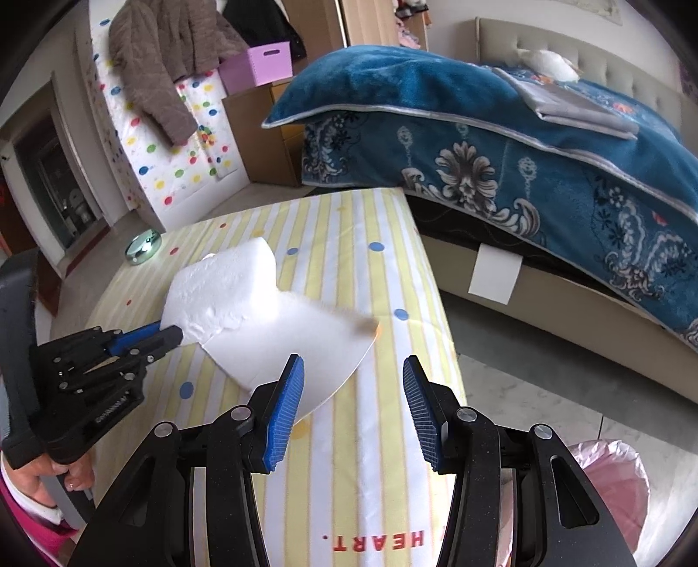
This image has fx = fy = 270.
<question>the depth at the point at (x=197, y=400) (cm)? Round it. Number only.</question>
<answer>16</answer>
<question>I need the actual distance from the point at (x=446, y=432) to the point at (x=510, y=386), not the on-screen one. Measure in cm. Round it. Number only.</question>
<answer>58</answer>
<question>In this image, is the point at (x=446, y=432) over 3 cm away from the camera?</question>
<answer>yes</answer>
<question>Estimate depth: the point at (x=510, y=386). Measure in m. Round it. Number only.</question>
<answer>0.52</answer>
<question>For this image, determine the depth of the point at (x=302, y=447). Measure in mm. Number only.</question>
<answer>136</answer>
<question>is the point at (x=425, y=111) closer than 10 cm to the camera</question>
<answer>no</answer>
